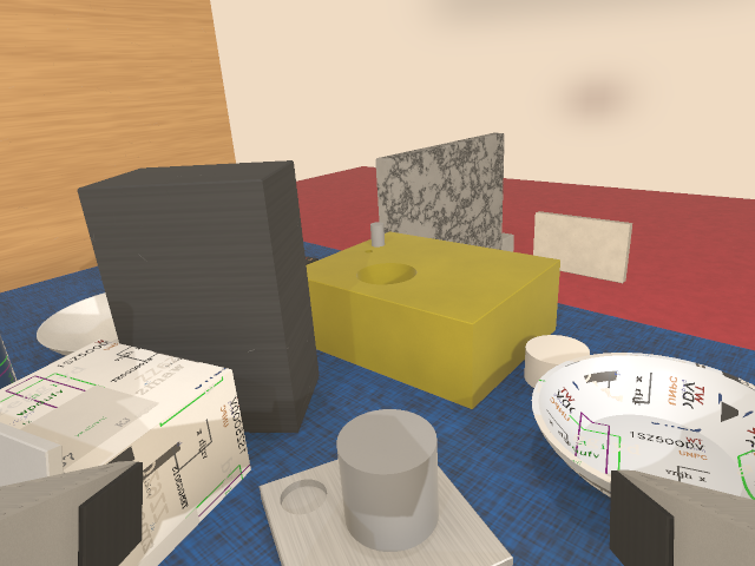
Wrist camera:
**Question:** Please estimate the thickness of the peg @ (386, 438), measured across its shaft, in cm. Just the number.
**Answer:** 3.9

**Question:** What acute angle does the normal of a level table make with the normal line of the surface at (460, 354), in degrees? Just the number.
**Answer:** 90

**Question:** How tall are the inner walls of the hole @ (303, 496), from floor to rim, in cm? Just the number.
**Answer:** 0.4

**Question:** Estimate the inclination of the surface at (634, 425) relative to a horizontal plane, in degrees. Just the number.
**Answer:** 0

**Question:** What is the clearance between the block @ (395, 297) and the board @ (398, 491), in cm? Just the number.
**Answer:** 4.6

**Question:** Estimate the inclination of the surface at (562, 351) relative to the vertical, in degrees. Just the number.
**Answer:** 90

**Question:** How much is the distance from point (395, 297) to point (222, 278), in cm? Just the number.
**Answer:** 10.7

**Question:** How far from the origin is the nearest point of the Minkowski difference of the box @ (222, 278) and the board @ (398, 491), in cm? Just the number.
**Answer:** 4.0

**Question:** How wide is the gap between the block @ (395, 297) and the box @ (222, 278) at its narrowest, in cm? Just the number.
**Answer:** 2.5

